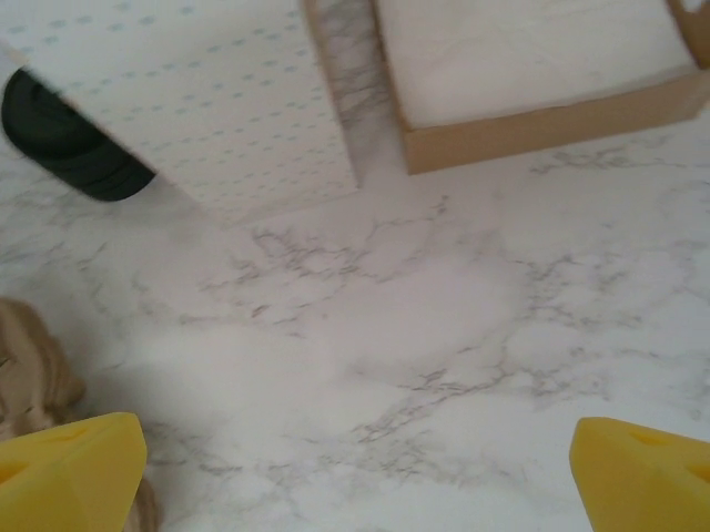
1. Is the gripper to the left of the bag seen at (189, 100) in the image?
No
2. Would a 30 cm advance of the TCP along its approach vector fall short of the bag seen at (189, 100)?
No
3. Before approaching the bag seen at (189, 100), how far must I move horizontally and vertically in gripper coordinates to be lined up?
Left: 7.7 cm / up: 6.0 cm
